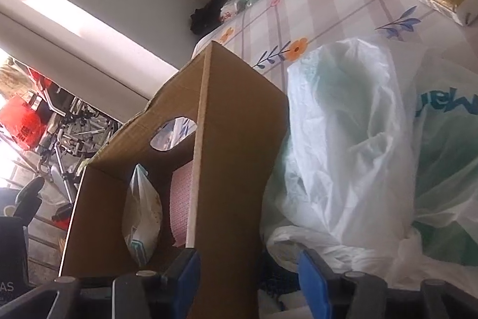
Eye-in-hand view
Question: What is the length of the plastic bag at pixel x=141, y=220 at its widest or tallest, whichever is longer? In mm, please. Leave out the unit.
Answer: 102

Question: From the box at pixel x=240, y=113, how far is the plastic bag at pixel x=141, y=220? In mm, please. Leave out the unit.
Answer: 214

